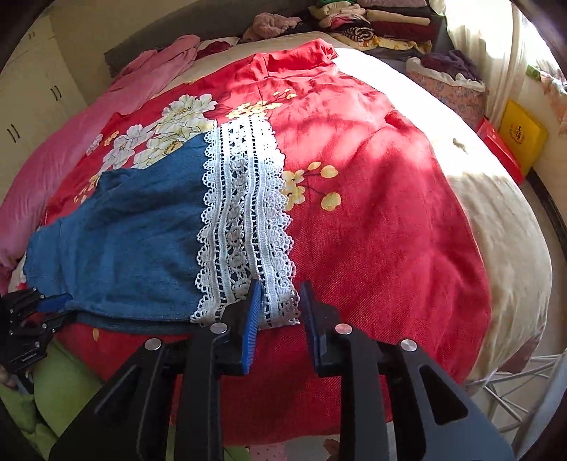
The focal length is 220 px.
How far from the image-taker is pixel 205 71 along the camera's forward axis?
69.9 centimetres

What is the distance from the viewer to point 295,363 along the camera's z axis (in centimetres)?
11.4

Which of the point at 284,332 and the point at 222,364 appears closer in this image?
the point at 222,364

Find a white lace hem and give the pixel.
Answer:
(245,220)

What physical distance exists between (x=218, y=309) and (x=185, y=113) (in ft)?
1.299

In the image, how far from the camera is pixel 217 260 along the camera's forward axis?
0.152m

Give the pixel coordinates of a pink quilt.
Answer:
[71,141]

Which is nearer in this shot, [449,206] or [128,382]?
[128,382]

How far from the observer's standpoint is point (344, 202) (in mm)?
163

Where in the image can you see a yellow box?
(521,136)

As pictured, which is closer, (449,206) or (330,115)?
(449,206)

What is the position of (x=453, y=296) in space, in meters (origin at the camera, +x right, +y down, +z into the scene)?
(0.122, 0.044, 0.113)

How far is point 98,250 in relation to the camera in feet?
0.632

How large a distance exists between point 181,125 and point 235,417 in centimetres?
40.8

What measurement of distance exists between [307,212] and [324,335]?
10.8cm

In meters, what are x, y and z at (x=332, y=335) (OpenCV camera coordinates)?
(0.020, 0.040, 0.076)

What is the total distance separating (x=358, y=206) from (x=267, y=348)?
11.9cm

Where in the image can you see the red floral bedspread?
(372, 212)

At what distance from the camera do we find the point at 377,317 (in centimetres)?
11.3

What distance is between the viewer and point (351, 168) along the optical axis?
181 millimetres

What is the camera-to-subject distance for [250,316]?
89mm
